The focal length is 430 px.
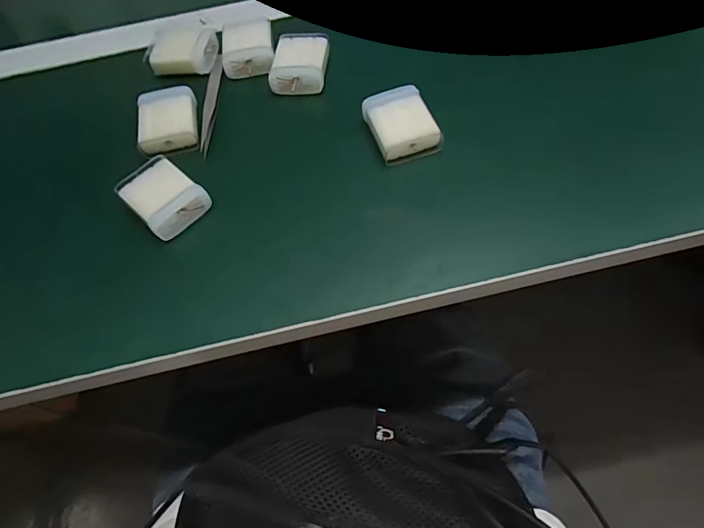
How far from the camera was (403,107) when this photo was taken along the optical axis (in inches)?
11.91

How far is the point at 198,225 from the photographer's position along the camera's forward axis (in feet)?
0.971

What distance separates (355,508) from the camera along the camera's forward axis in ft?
0.944

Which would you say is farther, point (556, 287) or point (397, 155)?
point (556, 287)

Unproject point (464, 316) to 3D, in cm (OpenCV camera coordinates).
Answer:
(13.4, 6.2, 51.6)

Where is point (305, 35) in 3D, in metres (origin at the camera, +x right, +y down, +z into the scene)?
(-0.038, -0.187, 0.355)

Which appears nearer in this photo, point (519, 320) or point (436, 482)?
point (436, 482)

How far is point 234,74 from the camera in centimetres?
35.2

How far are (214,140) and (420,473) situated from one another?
27.9 centimetres

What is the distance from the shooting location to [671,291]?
28.62 inches

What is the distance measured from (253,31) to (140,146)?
5.64 inches

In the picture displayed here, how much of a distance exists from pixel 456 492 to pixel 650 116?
2.532ft

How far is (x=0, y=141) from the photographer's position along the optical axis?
1.582ft

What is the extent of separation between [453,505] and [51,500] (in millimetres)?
968

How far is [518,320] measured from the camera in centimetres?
83.2

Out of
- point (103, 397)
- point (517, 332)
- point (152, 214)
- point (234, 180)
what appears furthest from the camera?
point (103, 397)

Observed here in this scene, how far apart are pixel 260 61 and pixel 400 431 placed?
1.026 ft

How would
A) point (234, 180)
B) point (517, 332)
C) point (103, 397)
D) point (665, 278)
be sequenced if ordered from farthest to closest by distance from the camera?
point (103, 397), point (517, 332), point (665, 278), point (234, 180)

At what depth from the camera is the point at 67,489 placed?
0.894 metres

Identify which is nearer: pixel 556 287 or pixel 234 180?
pixel 234 180

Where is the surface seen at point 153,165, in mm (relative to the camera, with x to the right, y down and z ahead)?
(-137, -68, 299)

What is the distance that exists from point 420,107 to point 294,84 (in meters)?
0.102

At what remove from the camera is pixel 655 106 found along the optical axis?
751mm
